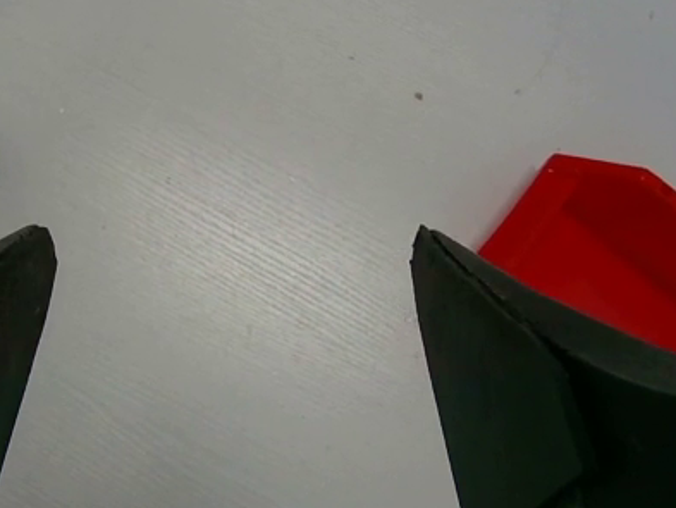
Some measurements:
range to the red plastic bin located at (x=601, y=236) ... 452 mm.
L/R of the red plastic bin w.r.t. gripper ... Right.
